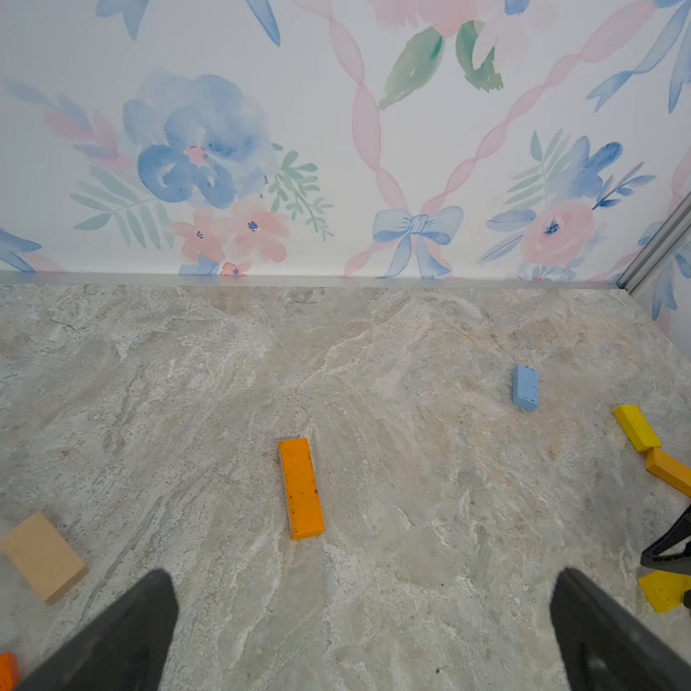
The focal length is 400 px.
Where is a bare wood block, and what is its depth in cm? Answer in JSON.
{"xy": [35, 546], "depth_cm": 29.0}
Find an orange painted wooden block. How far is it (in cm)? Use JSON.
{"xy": [306, 511], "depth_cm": 34.9}
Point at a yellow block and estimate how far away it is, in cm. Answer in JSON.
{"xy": [631, 420], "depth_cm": 52.5}
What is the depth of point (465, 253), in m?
0.646
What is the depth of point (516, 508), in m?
0.419
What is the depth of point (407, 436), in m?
0.442
